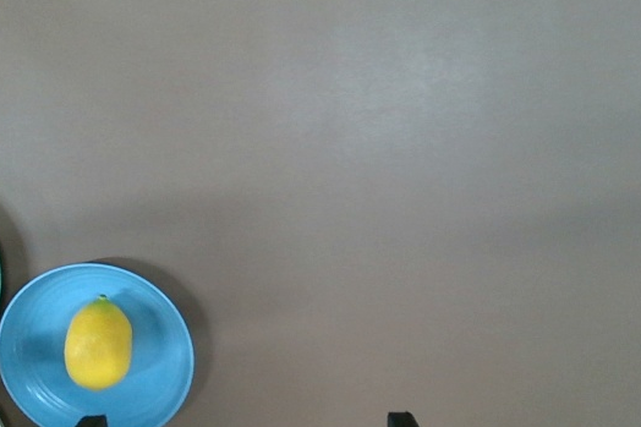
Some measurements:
Query: To reach the lemon from the image centre, should the gripper move away from or towards the image's right edge?
Result: Away from.
Query: Which side of centre would the plate at (146, 399) appear on in a copy of this photo wrongly mirrored left-to-right once, right or left?
Result: Right.
